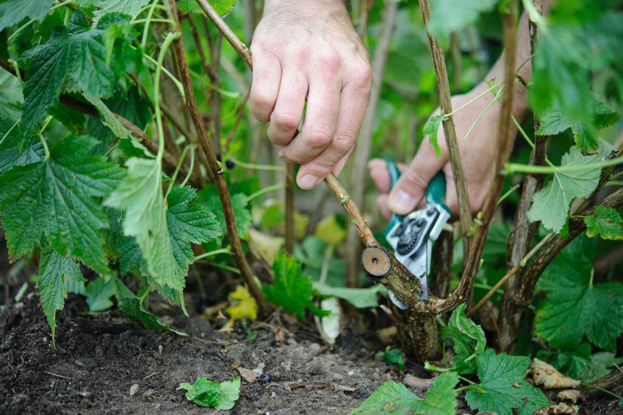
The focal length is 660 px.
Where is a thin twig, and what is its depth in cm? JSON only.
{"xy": [290, 208], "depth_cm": 75.0}
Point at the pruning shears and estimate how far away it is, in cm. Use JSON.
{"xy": [417, 231], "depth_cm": 58.8}
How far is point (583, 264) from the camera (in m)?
0.597
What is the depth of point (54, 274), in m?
0.500
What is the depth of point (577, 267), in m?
0.596
